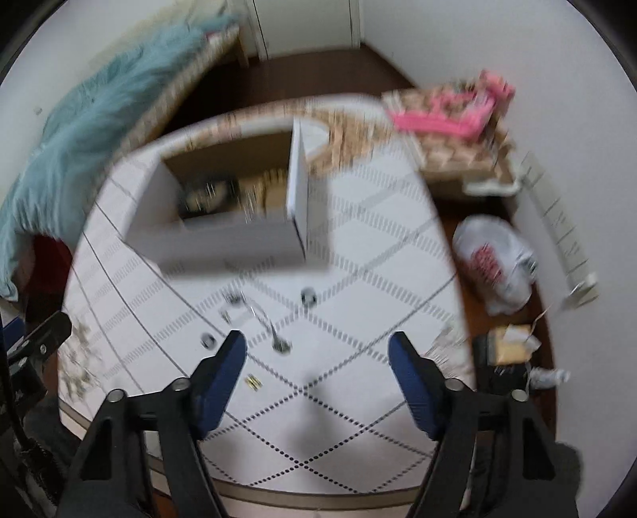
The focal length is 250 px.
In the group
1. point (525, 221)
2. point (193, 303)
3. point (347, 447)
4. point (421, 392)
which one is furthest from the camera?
point (525, 221)

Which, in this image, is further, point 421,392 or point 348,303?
point 348,303

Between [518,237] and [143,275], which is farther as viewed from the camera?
[518,237]

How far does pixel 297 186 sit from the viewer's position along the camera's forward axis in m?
0.19

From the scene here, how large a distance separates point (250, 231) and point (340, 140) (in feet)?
0.65

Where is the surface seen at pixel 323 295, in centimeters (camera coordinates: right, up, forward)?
(0.5, -2.2, 21.4)

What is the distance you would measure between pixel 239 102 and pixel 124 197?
4.229ft

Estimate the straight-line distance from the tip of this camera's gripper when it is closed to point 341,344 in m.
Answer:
0.07

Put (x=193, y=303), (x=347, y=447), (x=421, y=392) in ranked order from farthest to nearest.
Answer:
(x=193, y=303), (x=347, y=447), (x=421, y=392)

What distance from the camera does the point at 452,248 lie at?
2.224 ft

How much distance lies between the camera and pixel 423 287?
20.6 centimetres

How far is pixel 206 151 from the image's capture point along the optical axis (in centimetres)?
23.6

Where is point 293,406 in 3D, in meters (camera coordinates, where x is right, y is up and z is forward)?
(-0.020, -0.111, 0.178)

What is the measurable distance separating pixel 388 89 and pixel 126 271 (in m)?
1.54

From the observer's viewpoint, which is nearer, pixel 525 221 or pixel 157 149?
pixel 157 149

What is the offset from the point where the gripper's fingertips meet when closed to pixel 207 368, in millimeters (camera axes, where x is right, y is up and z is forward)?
(-42, 1, -50)

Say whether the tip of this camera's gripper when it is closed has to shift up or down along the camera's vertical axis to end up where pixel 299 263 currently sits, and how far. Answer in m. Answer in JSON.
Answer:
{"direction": "up", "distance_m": 0.044}

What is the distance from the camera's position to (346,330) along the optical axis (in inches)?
7.86

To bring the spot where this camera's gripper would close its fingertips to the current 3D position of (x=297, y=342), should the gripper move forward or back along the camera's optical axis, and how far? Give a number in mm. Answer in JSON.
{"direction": "forward", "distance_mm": 71}

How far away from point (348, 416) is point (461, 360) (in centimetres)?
10.7

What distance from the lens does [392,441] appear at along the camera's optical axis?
0.16 metres

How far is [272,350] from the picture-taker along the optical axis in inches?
7.84

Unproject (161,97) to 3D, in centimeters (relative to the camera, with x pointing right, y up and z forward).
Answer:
(-51.3, 57.0, 52.9)

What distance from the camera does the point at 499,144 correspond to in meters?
0.53

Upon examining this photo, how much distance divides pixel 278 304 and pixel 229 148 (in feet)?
0.58

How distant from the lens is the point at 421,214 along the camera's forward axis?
23.6cm

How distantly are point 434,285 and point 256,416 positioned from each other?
0.19 meters
